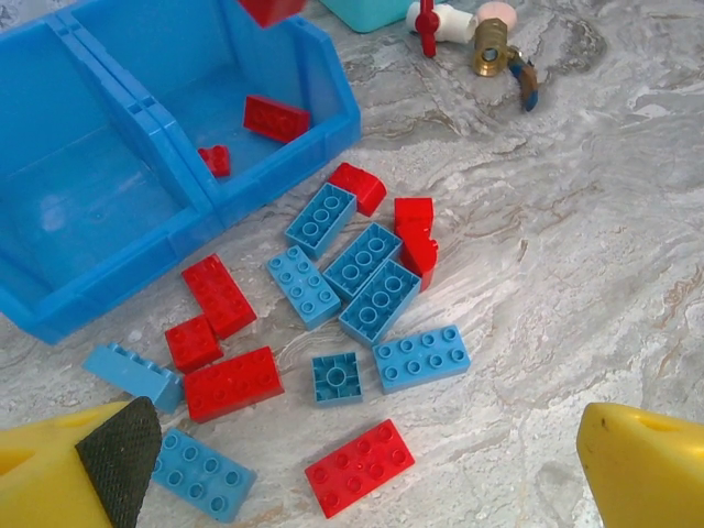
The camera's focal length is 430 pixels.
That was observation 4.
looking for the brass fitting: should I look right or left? right
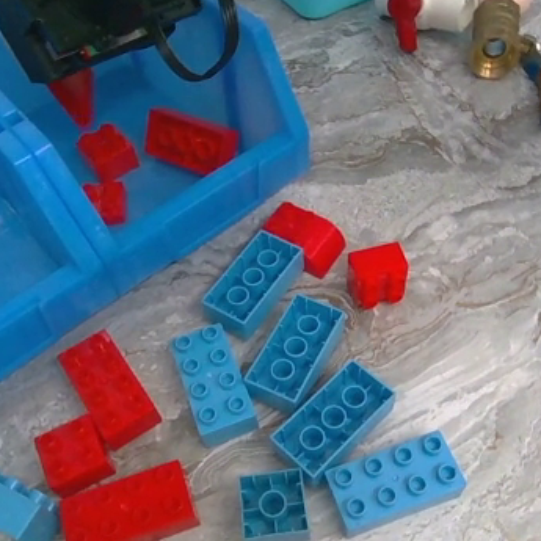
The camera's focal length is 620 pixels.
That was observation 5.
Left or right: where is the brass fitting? right
